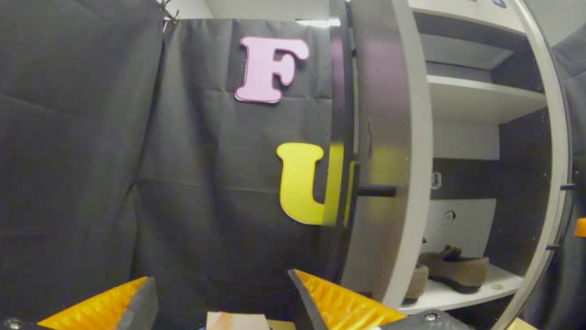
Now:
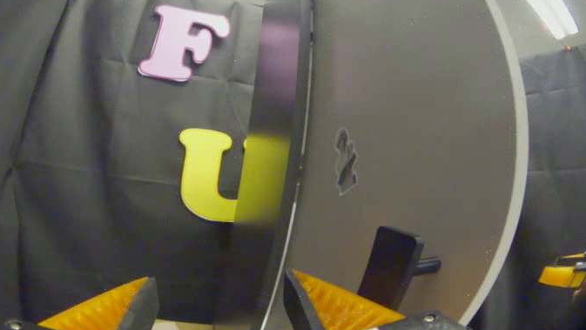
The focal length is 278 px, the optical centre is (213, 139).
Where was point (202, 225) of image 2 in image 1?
[299, 228]
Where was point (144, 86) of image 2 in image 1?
[242, 110]
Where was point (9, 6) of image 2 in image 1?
[113, 51]
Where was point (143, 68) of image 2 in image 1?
[239, 94]
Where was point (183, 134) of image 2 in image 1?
[280, 148]
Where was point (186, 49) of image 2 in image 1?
[274, 73]
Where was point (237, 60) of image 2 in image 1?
[320, 78]
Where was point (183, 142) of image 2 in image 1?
[280, 155]
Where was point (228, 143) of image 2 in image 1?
[320, 153]
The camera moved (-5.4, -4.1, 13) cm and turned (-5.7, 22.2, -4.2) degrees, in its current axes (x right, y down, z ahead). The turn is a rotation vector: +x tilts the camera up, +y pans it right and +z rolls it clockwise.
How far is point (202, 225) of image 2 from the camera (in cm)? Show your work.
Same point in image 1: (299, 228)
Lens distortion: too large to triangulate
Estimated depth ≈ 87.0 cm
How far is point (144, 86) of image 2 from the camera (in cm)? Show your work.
Same point in image 1: (242, 110)
Lens distortion: too large to triangulate
Estimated depth ≈ 89.5 cm
